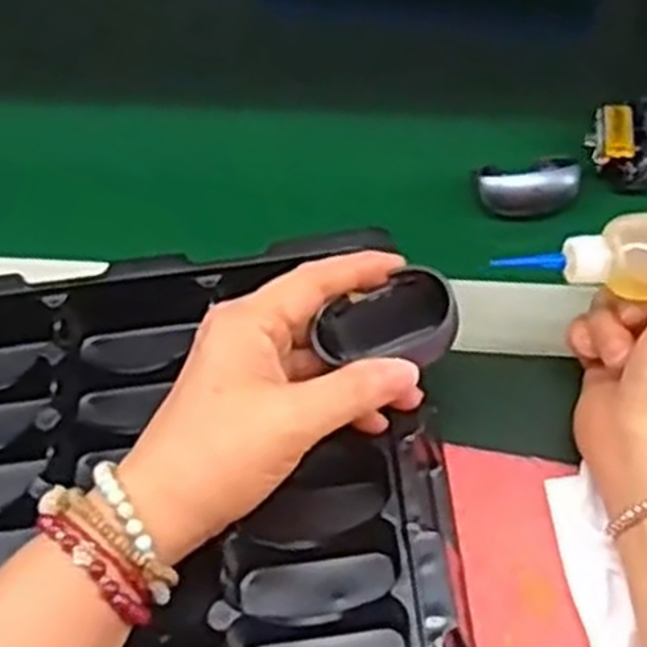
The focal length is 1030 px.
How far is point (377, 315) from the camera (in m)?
0.402
